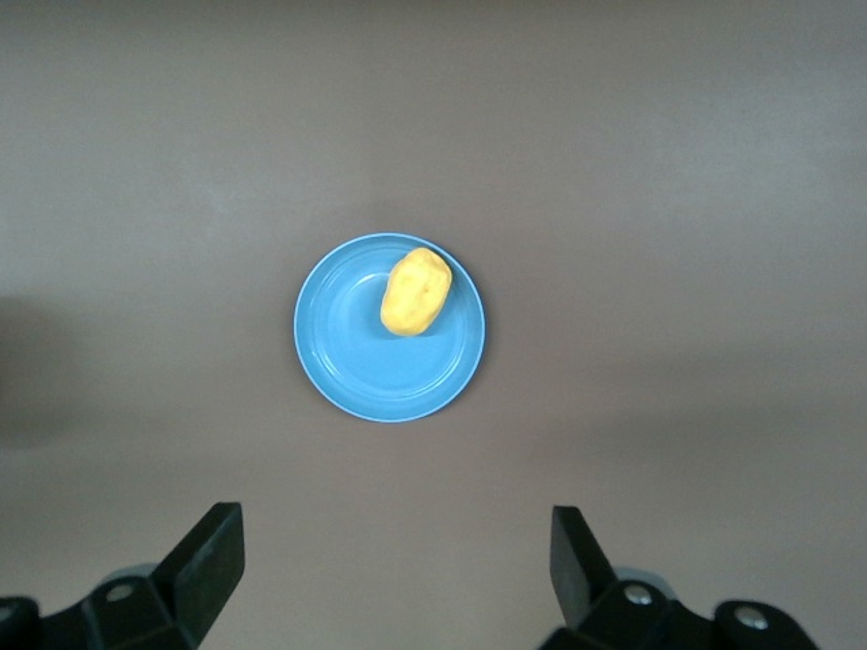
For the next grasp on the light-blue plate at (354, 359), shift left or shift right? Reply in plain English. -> From what I can see, left.
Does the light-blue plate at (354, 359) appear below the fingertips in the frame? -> No.
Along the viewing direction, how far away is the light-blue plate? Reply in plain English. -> I'd estimate 56.7 cm.
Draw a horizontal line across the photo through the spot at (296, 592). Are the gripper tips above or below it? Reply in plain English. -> In the photo, the gripper tips are above the spot at (296, 592).
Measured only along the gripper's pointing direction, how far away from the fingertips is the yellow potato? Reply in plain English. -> Roughly 35.6 cm.
